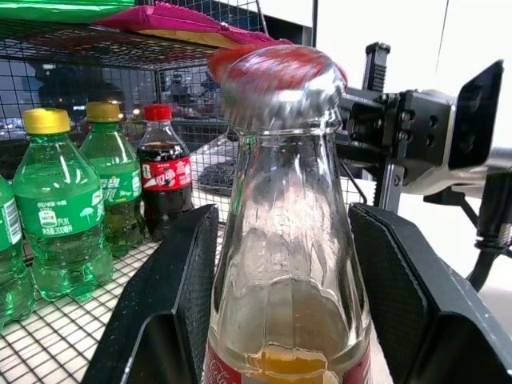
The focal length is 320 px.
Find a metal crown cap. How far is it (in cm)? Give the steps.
Location: (283, 88)
Edge pixels: (222, 91), (345, 87)
Apparent span = sqrt((345 - 222)^2 + (91 - 87)^2) = 123 px
Actual span ≈ 3.3 cm
Depth = focal length * actual span / apparent span = 320 * 3.3 / 123 = 8.6 cm
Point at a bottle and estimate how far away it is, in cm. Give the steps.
Location: (56, 183)
Edge pixels: (39, 108), (83, 299)
Apparent span = sqrt((83 - 39)^2 + (299 - 108)^2) = 196 px
Actual span ≈ 16.8 cm
Depth = focal length * actual span / apparent span = 320 * 16.8 / 196 = 27.4 cm
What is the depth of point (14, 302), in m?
0.250
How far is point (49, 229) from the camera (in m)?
0.249
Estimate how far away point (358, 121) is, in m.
0.172
